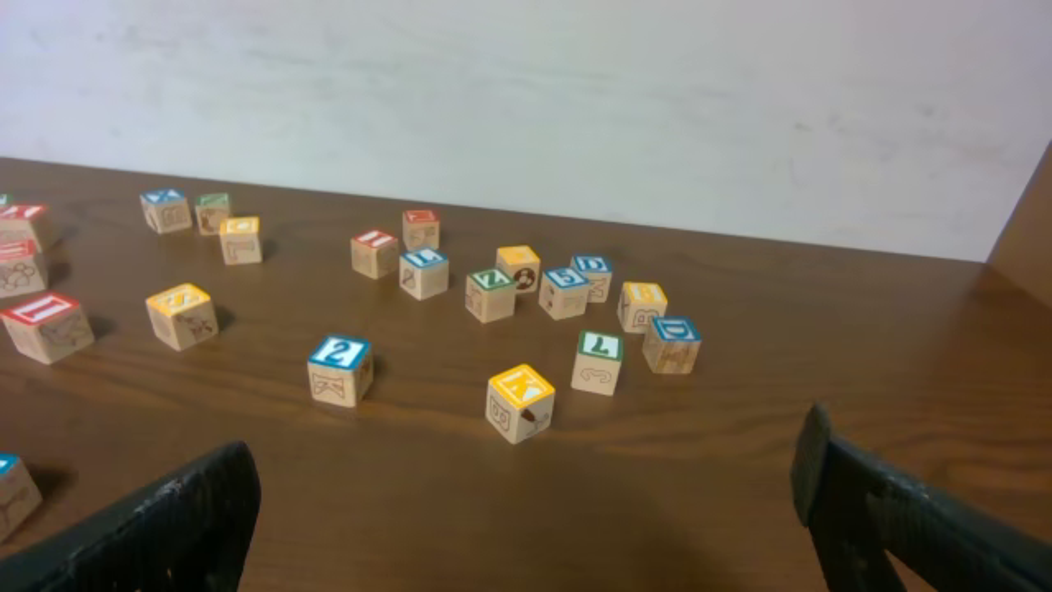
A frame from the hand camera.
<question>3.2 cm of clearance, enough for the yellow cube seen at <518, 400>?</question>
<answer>No.</answer>
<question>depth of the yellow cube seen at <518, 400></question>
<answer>Approx. 31.1 cm.</answer>
